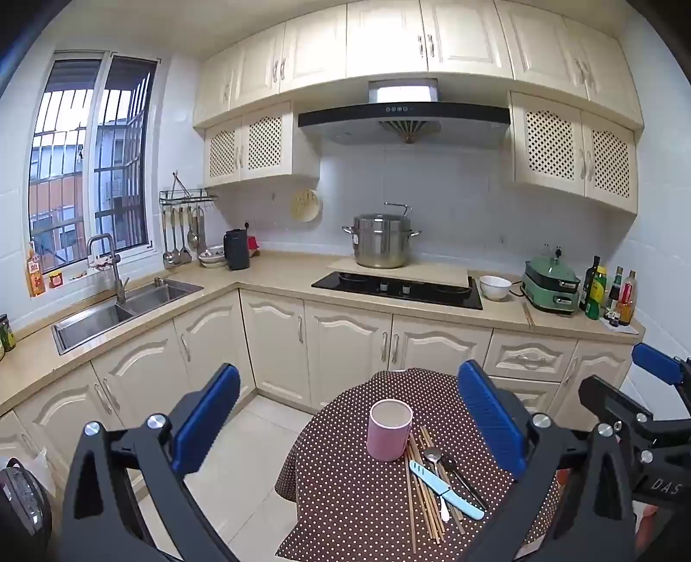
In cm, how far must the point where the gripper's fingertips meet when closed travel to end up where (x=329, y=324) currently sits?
105.6

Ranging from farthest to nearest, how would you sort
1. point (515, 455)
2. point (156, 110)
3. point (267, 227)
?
point (267, 227) → point (156, 110) → point (515, 455)

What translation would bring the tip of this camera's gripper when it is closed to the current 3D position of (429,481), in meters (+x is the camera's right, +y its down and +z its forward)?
(0.153, 0.326, 0.257)

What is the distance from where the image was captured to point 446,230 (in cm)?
140.5

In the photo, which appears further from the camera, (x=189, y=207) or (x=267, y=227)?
(x=267, y=227)

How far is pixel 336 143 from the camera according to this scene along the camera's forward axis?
1.475 meters

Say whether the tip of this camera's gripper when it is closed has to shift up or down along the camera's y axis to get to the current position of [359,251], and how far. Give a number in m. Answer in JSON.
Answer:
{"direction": "up", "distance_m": 0.218}

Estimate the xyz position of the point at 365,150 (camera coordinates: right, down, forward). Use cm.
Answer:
(10.5, -83.0, 142.9)

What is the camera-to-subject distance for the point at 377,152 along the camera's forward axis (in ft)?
4.628

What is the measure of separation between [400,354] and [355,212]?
908 mm

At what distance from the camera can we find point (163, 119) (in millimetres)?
1115

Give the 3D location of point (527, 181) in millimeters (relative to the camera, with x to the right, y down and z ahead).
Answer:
(784, -473, 898)

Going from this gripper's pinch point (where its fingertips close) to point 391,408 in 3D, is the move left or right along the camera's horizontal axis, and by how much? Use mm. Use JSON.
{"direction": "right", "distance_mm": 88}

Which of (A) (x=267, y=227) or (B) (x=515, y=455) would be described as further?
(A) (x=267, y=227)

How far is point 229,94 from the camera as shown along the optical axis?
116.2 cm

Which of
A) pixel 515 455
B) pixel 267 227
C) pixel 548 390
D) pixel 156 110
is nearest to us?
pixel 515 455

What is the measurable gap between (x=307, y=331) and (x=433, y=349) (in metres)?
0.583

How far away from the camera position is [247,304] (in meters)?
1.336

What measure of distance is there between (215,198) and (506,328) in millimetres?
1952

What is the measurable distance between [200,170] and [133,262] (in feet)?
2.578

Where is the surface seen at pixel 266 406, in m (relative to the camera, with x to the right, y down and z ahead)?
(-0.511, 0.729, 1.503)

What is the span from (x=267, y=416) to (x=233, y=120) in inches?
73.35

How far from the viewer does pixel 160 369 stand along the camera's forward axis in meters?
0.880

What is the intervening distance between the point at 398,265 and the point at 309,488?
3.400ft

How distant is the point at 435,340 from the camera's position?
1.009 m

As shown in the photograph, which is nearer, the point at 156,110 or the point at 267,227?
the point at 156,110

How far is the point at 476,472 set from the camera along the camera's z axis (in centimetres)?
39.8
